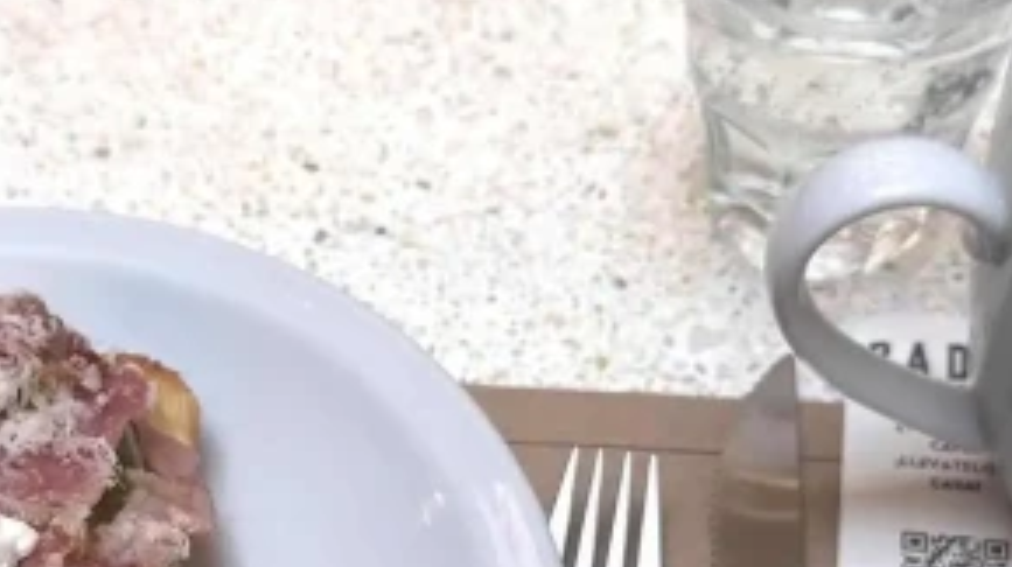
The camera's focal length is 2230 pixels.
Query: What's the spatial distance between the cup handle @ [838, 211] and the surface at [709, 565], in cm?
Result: approx. 6.6 cm
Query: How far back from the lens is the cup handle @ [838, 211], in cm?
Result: approx. 33.6 cm
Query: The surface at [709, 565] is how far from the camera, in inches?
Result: approx. 14.6 in
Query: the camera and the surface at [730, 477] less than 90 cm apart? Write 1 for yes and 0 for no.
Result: 1
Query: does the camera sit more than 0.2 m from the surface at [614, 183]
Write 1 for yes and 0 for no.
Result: 1
